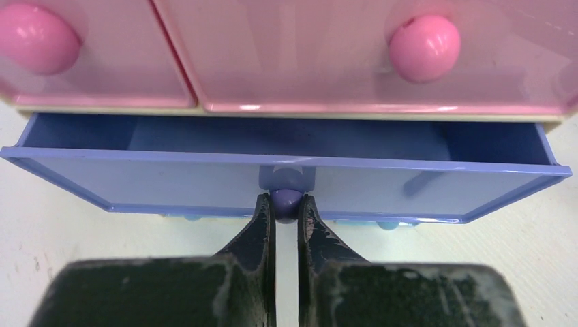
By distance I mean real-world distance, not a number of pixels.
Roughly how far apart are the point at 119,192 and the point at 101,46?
7.7 cm

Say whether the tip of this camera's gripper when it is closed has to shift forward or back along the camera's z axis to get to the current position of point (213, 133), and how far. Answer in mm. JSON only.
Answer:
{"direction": "forward", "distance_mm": 31}

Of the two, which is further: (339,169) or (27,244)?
(27,244)

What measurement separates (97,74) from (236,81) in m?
0.049

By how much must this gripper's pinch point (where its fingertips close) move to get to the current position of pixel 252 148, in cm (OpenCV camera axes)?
(-2.2, -2.8, 2.6)

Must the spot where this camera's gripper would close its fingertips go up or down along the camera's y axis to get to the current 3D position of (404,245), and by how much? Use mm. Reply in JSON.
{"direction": "down", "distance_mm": 52}

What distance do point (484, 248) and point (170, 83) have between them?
27.7cm

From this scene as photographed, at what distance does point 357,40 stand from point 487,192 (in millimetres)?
95

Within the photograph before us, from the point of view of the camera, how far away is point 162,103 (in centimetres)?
11.5

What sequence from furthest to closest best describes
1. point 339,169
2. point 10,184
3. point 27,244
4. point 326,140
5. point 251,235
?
point 10,184, point 27,244, point 326,140, point 339,169, point 251,235

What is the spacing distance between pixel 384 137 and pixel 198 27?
13.2 cm

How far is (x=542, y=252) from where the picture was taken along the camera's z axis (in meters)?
0.253

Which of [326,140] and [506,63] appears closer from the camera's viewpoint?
[506,63]

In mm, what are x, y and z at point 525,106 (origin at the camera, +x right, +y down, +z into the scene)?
(91, -23, 115)

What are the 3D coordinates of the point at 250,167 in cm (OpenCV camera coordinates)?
(-1.7, 0.1, 11.6)

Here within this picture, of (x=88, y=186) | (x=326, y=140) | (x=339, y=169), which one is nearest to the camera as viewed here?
(x=339, y=169)

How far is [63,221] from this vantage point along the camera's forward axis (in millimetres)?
261

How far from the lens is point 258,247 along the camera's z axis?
0.083m

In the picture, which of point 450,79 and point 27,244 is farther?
point 27,244

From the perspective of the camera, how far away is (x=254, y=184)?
0.131m

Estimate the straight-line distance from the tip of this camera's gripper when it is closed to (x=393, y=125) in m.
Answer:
0.088

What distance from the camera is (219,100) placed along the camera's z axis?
0.375 ft

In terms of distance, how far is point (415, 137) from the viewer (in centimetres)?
18.4

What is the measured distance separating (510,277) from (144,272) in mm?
300

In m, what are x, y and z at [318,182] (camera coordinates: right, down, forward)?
(0.011, 0.008, 0.127)

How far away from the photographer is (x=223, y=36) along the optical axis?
8.9 cm

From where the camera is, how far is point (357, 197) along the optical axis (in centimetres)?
14.2
